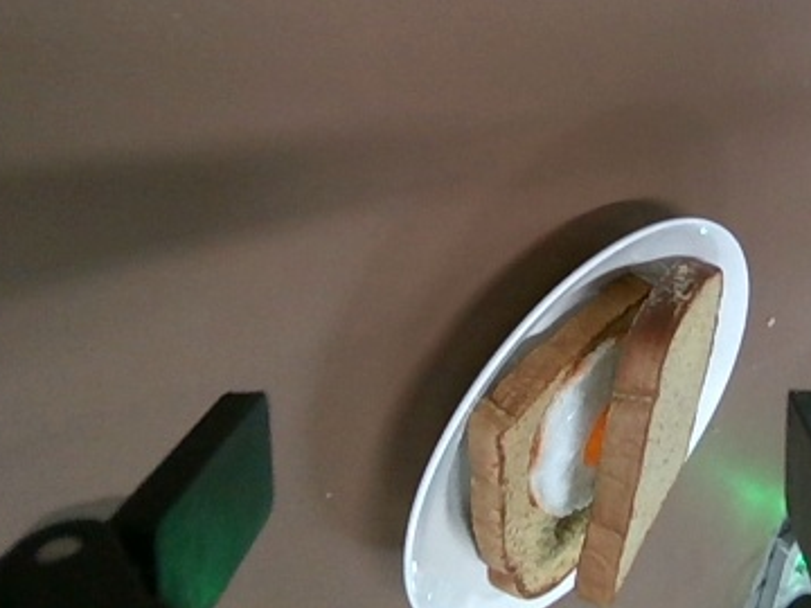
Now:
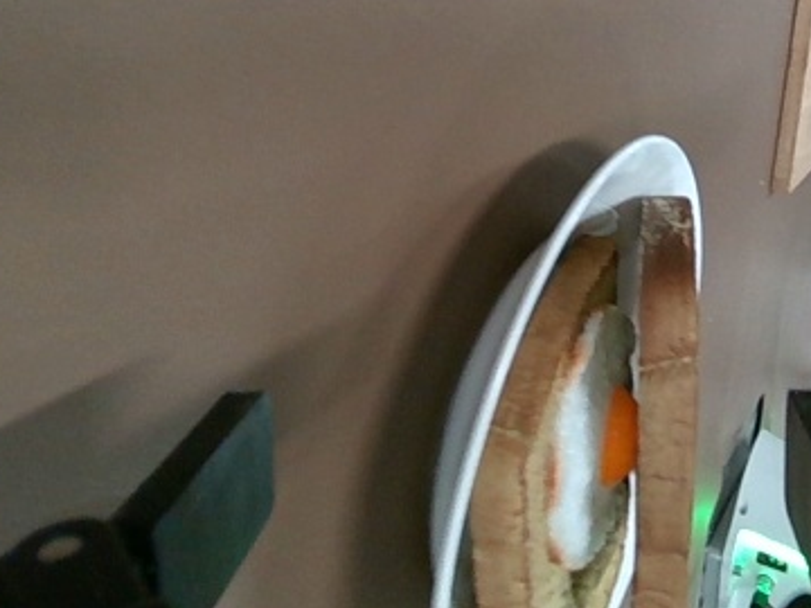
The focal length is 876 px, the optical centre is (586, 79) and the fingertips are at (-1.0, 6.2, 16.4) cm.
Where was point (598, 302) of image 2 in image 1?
[614, 331]
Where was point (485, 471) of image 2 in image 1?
[475, 431]
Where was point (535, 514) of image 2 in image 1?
[515, 469]
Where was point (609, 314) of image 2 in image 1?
[619, 343]
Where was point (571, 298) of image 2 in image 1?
[593, 323]
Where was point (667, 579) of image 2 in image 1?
[607, 548]
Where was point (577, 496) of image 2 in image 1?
[559, 467]
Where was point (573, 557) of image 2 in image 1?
[551, 507]
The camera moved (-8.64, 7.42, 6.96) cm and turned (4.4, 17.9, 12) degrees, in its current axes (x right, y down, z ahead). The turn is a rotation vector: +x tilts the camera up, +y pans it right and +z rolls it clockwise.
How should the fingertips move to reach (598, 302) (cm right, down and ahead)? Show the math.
Same point in image 1: (614, 331)
Lens distortion: small
Corrected for the turn = (614, 331) rotated by (-4.4, -17.9, -12) degrees = (396, 432)
Disparity in x = 396 - 598 = -202 px
Pixels from centre = 396 - 586 = -190 px
Depth = (focal length * move right - pixels from centre * move ahead) / disparity = (876 * (-8.64) - (-190) * 6.96) / (-202) = (-7568.64 - (-1322.4)) / (-202) = -6246.24 / (-202) = 30.9 cm
Right of the camera = (x - centre x) * depth / focal length = (598 - 586) * 30.9 / 876 = 0.4 cm
Down from the camera = (y - centre y) * depth / focal length = (302 - 79) * 30.9 / 876 = 7.9 cm
Offset = (right, down, depth) - fingertips = (0.4, 7.9, 30.9) - (-1.0, 6.2, 16.4) = (1.4, 1.7, 14.5) cm
Between the fingers? no
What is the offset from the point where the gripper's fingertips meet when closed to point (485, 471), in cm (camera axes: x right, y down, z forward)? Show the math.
Same point in image 1: (475, 431)
Lens distortion: small
Corrected for the turn = (475, 431) rotated by (-4.4, -17.9, -12) degrees = (264, 593)
Disparity in x = 264 - 485 = -221 px
Pixels from centre = 264 - 586 = -322 px
Depth = (focal length * move right - pixels from centre * move ahead) / disparity = (876 * (-8.64) - (-322) * 6.96) / (-221) = (-7568.64 - (-2241.12)) / (-221) = -5327.52 / (-221) = 24.1 cm
Right of the camera = (x - centre x) * depth / focal length = (485 - 586) * 24.1 / 876 = -2.8 cm
Down from the camera = (y - centre y) * depth / focal length = (471 - 79) * 24.1 / 876 = 10.8 cm
Offset = (right, down, depth) - fingertips = (-2.8, 10.8, 24.1) - (-1.0, 6.2, 16.4) = (-1.8, 4.6, 7.7) cm
Between the fingers? no
